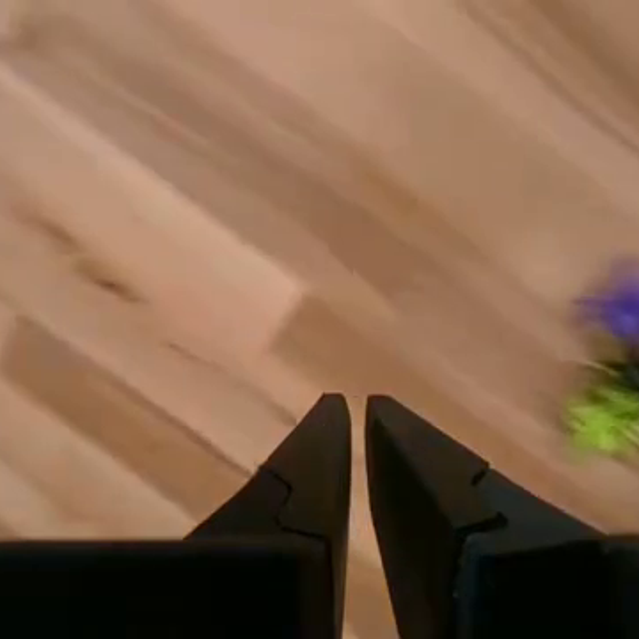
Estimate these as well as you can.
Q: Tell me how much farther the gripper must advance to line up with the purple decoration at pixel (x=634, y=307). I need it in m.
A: 0.082 m
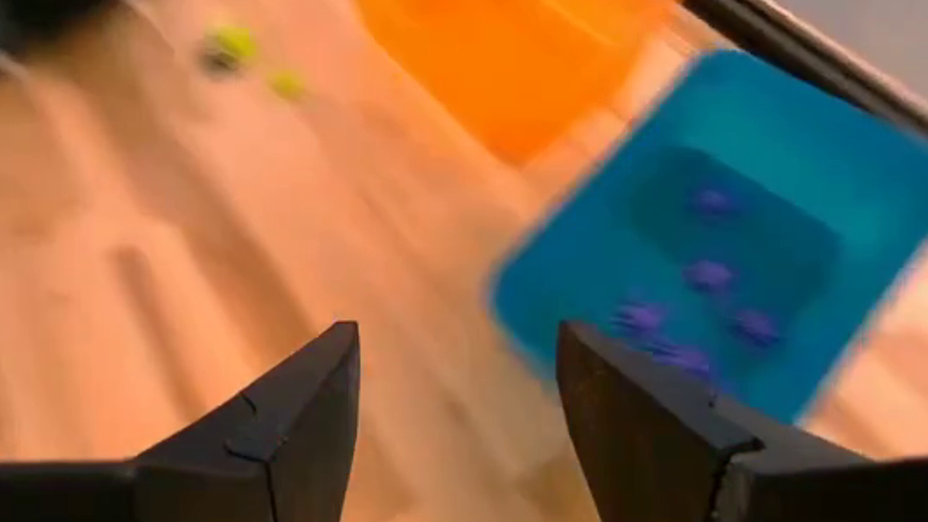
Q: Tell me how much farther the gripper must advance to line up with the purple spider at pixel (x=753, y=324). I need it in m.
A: 0.159 m
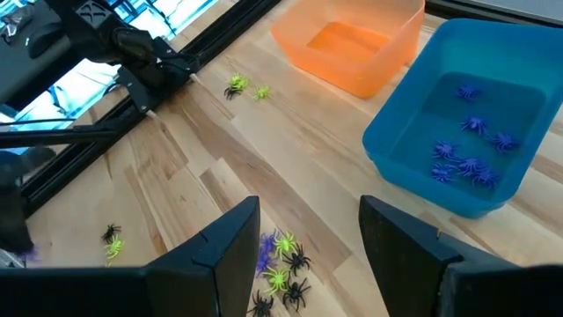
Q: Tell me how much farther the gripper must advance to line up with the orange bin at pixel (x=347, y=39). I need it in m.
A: 0.397 m
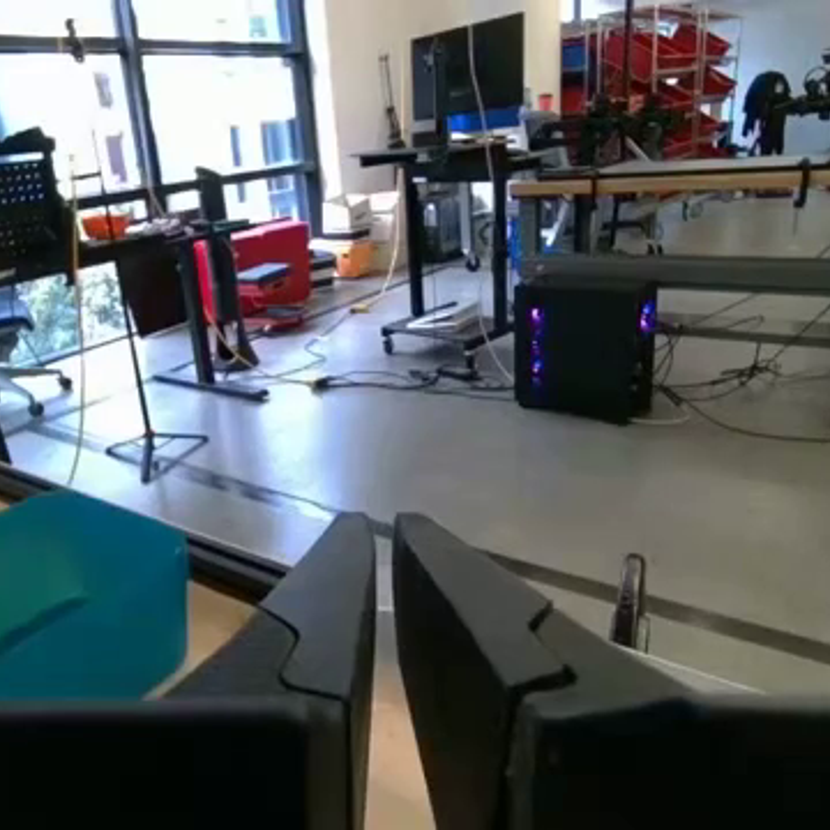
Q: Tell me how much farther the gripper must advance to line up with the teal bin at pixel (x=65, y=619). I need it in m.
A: 0.174 m
